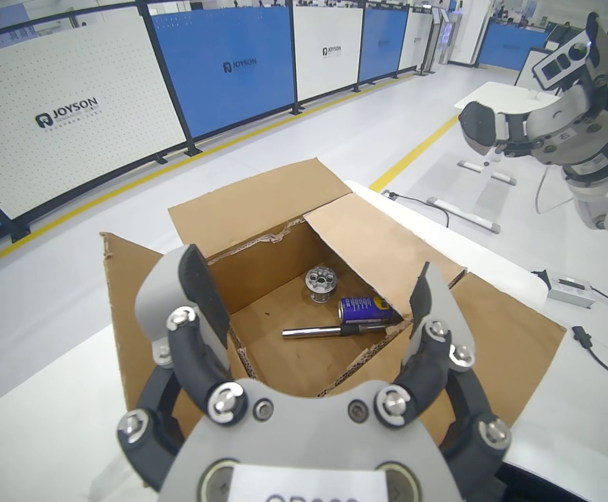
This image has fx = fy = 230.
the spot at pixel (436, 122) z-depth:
2.68 m
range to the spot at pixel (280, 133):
2.51 m
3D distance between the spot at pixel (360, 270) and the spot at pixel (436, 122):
3.21 m
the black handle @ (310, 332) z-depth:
0.39 m
